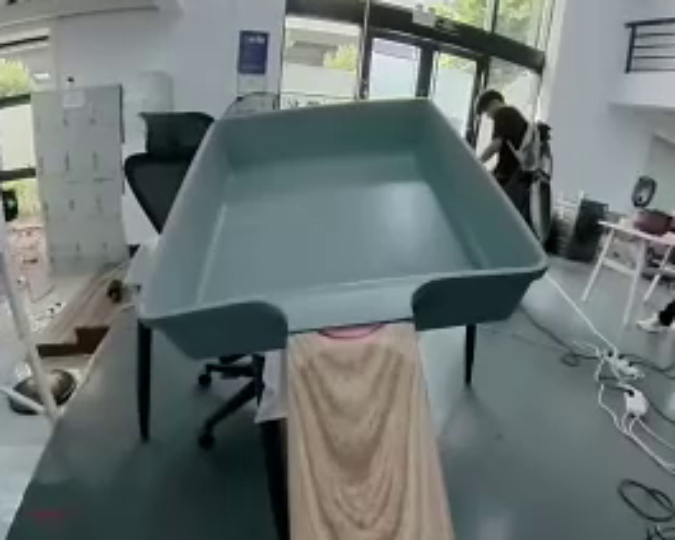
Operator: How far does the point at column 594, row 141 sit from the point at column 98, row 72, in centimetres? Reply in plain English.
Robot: Going straight from the point at column 98, row 72 to the point at column 594, row 141 covers 622.2 centimetres.
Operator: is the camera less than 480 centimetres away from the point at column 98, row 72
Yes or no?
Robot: Yes
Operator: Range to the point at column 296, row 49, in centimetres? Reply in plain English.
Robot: The z-distance from the camera to the point at column 296, row 49 is 421.7 centimetres.
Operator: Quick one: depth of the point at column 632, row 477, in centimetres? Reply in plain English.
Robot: The range from the camera to the point at column 632, row 477 is 107.0 centimetres.
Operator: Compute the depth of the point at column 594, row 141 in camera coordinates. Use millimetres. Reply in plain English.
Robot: The point at column 594, row 141 sits 4954 millimetres from the camera.
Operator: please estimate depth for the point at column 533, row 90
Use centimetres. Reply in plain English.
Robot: From where the picture was taken, the point at column 533, row 90 is about 495.4 centimetres away.
